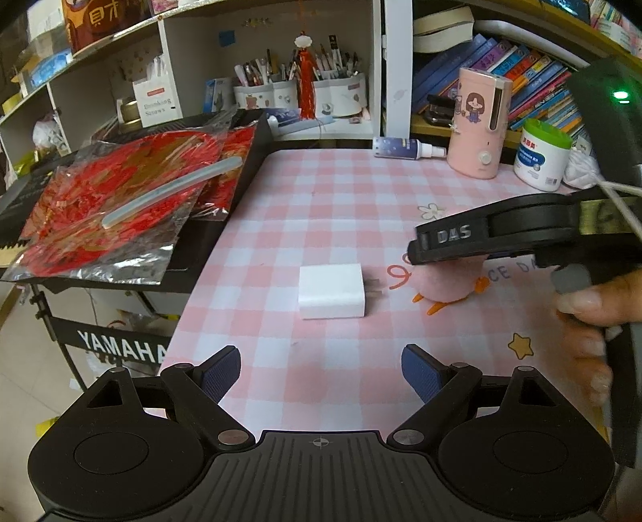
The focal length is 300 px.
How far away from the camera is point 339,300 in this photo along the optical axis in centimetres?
22.8

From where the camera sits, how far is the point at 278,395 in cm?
20.1

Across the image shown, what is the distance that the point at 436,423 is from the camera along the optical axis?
64 mm

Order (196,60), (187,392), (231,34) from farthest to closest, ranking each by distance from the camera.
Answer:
(231,34)
(196,60)
(187,392)

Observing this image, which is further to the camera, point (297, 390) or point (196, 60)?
point (196, 60)

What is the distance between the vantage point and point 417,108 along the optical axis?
1.591 feet

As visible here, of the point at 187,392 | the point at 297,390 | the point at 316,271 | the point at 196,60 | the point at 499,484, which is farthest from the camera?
the point at 196,60

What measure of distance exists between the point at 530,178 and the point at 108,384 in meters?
0.55

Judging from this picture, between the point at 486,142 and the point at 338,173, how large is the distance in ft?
0.75

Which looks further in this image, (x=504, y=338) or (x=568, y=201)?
(x=504, y=338)

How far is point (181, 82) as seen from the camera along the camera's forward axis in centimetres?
47.3

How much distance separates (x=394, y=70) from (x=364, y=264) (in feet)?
1.06

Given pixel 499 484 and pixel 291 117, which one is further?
pixel 291 117

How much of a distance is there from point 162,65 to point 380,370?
0.69m

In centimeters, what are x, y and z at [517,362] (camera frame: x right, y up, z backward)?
(16.0, -7.0, -20.1)

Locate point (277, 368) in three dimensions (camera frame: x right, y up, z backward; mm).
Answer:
(-34, -68, -217)

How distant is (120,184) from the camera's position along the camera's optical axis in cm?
34.2

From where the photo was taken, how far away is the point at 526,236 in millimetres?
96

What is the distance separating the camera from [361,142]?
0.53 meters

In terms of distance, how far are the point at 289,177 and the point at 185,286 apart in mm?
219

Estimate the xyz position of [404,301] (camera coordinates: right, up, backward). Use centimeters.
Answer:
(7.1, -2.1, -25.4)

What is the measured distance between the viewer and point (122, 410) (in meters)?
0.06

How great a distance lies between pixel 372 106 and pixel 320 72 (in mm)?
145
